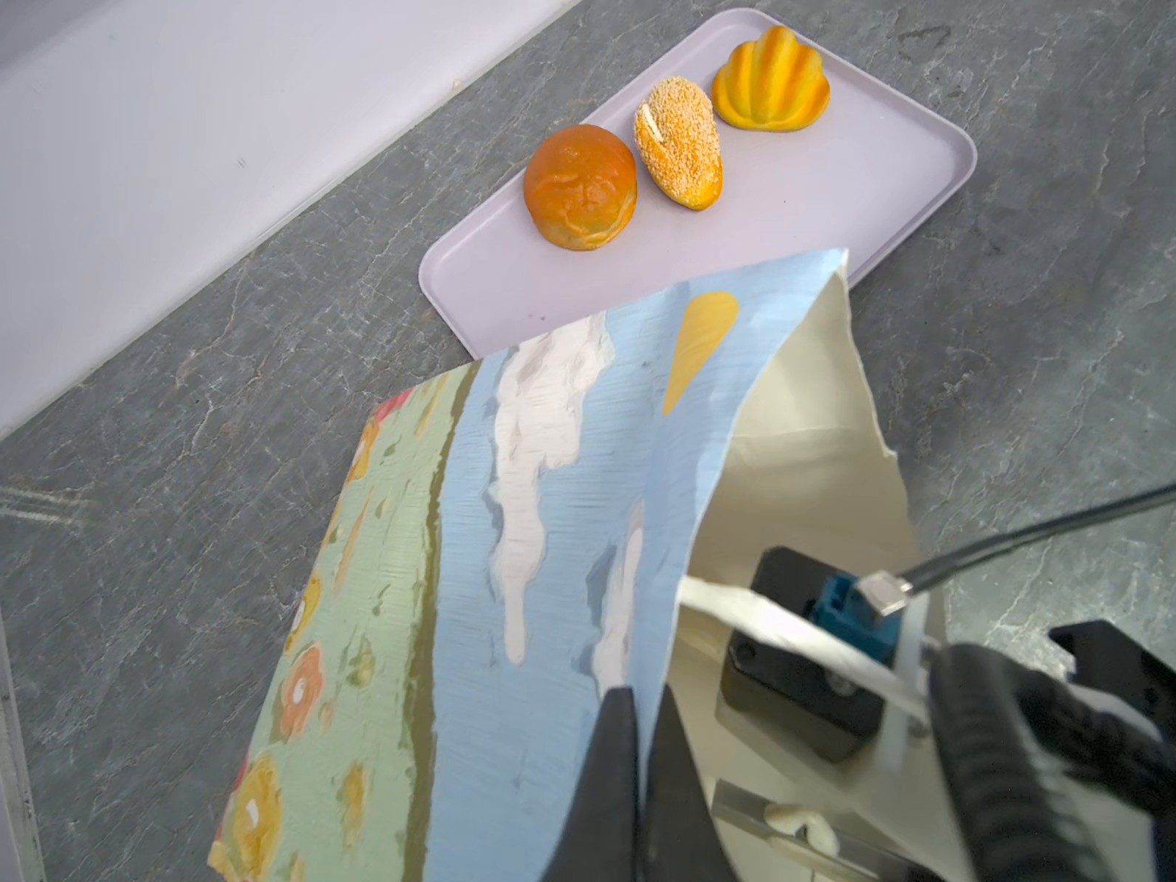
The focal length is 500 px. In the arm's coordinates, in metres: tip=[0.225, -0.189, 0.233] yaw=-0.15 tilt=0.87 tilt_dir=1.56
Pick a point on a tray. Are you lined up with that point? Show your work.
Tray: at (847, 181)
Where the gripper would land if lowered vertically: (683, 677)
Gap right in the picture ~ 0.143 m
Gap up in the picture ~ 0.328 m
Picture right, in the arm's axes = (cos(yaw), sin(yaw)) = (cos(-0.15), sin(-0.15)) = (0.989, -0.149)
Picture up, in the arm's axes = (-sin(yaw), cos(yaw)) = (0.149, 0.989)
Move = gap right * picture right + gap up * picture up = 0.143 * (0.989, -0.149) + 0.328 * (0.149, 0.989) = (0.190, 0.303) m
New position = tip + move = (0.225, -0.189) + (0.190, 0.303) = (0.415, 0.114) m
Length of the move = sqrt(0.190**2 + 0.303**2) = 0.358 m
Lined up (within 0.02 m)? 0.358 >= 0.02, so no
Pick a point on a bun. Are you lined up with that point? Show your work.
Bun: at (582, 173)
Where the gripper would land if lowered vertically: (683, 677)
Gap right in the picture ~ -0.057 m
Gap up in the picture ~ 0.325 m
Picture right, in the arm's axes = (cos(yaw), sin(yaw)) = (cos(-0.15), sin(-0.15)) = (0.989, -0.149)
Picture up, in the arm's axes = (-sin(yaw), cos(yaw)) = (0.149, 0.989)
Move = gap right * picture right + gap up * picture up = -0.057 * (0.989, -0.149) + 0.325 * (0.149, 0.989) = (-0.008, 0.330) m
New position = tip + move = (0.225, -0.189) + (-0.008, 0.330) = (0.217, 0.141) m
Length of the move = sqrt((-0.008)**2 + 0.330**2) = 0.330 m
Lined up (within 0.02 m)? 0.330 >= 0.02, so no
